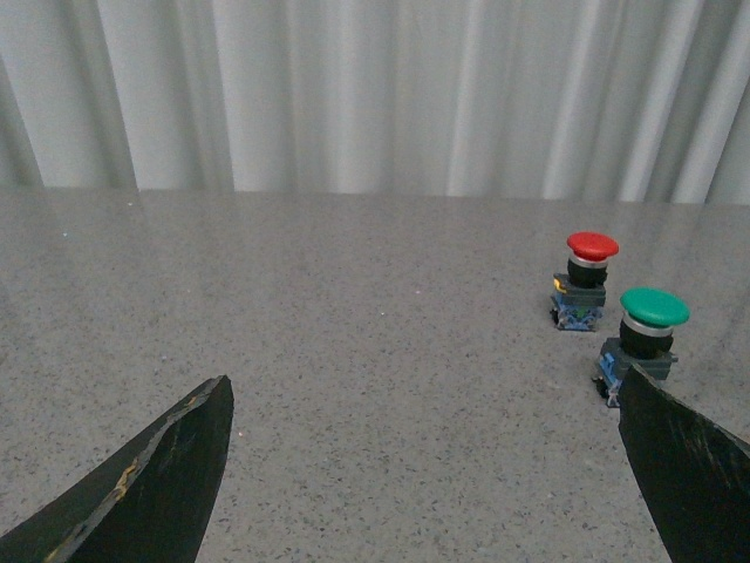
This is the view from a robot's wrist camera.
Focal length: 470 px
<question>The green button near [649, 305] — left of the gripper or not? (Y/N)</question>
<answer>N.</answer>
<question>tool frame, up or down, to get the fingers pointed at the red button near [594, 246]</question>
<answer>Down.</answer>
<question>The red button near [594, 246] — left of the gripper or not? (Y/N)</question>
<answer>N.</answer>
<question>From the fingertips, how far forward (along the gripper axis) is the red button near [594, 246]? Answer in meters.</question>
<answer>0.24 meters.</answer>
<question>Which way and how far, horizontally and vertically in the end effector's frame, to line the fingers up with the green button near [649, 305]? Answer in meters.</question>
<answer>0.16 meters right / 0.08 meters down.</answer>
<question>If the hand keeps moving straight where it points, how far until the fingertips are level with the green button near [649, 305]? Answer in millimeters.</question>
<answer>158 millimeters.</answer>
